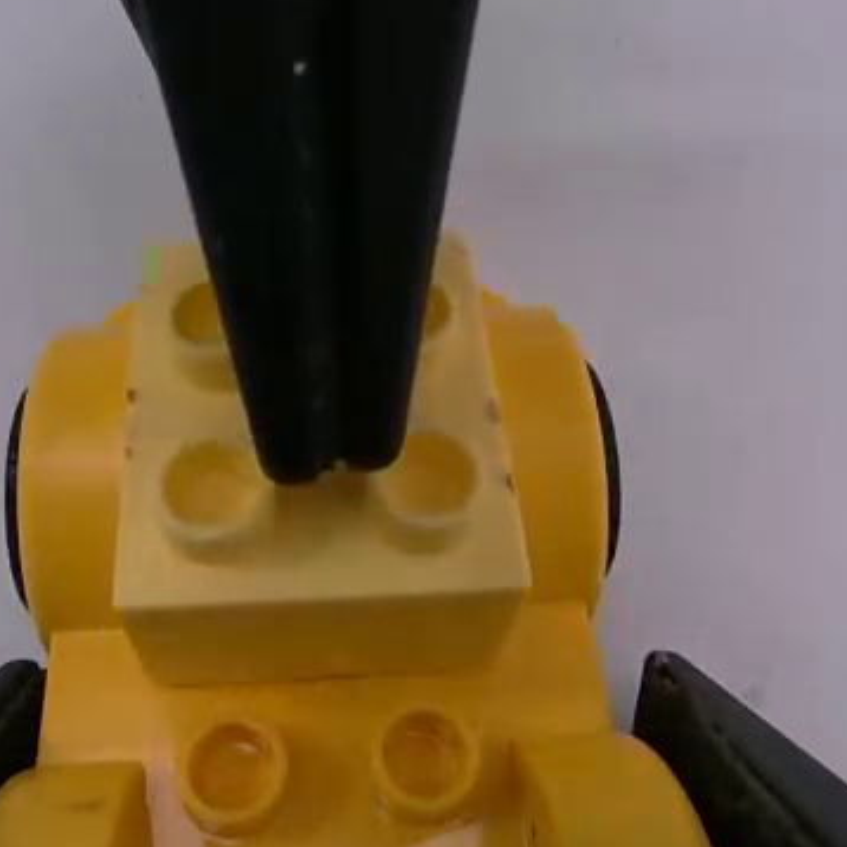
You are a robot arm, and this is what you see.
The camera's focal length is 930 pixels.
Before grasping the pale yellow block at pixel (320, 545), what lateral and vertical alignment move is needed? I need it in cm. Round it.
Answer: 0 centimetres left, then 3 centimetres up
